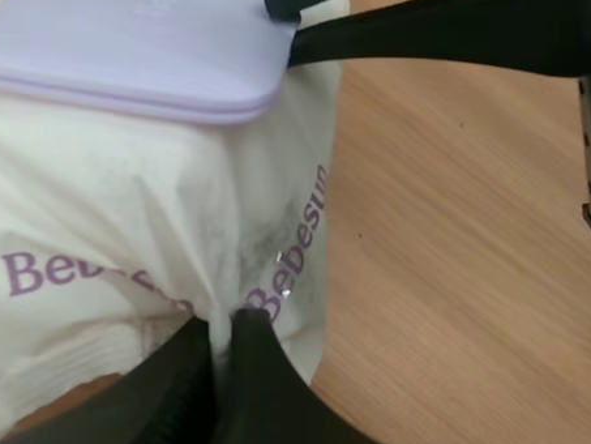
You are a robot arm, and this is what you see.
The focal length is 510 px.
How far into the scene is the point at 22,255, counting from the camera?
Approximately 11.0 centimetres
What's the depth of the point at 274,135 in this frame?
Approximately 14.4 centimetres
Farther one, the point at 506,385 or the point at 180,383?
The point at 506,385
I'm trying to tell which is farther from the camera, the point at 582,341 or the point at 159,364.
The point at 582,341
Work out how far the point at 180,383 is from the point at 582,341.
Approximately 24.6 centimetres
